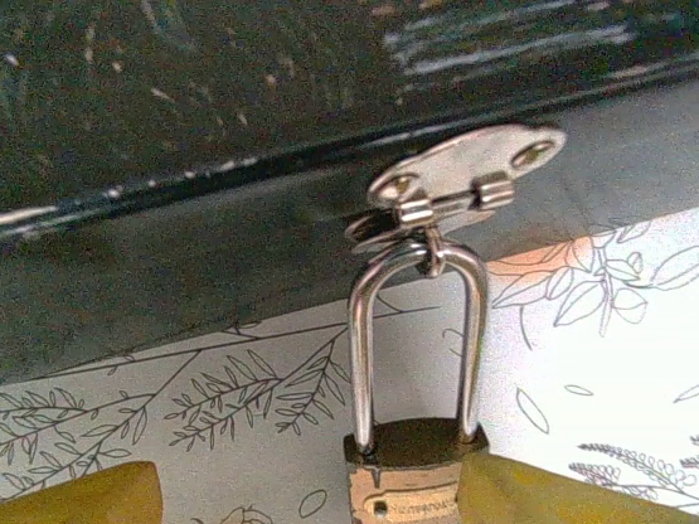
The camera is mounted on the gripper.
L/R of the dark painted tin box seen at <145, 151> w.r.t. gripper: Left
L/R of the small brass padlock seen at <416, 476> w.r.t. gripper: Right
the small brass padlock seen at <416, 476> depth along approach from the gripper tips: 0.006 meters
